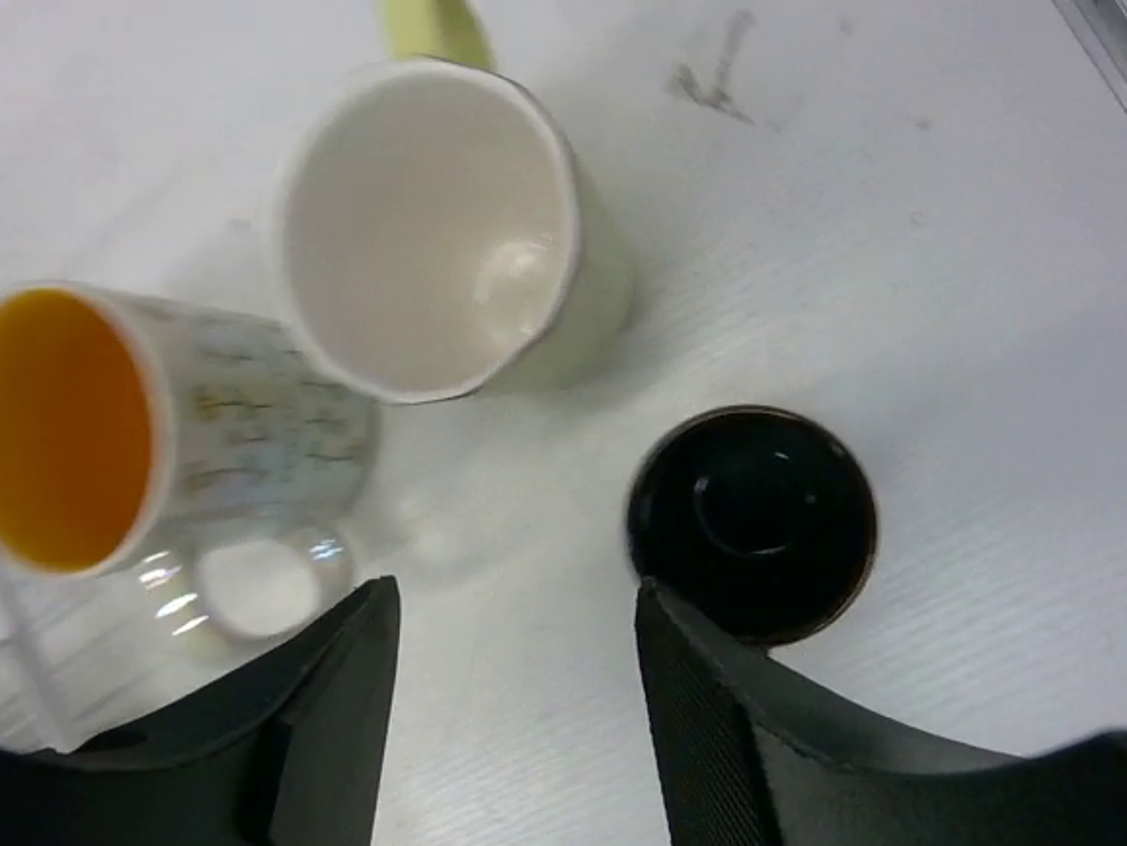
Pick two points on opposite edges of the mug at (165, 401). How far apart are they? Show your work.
Real size ≈ 7.7 cm
Edge pixels: (136, 563), (183, 306)
Size in the image = √((183 − 136)² + (563 − 306)²) = 261 px
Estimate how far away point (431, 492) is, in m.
0.315
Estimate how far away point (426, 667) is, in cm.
32.1
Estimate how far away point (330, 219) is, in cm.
20.1
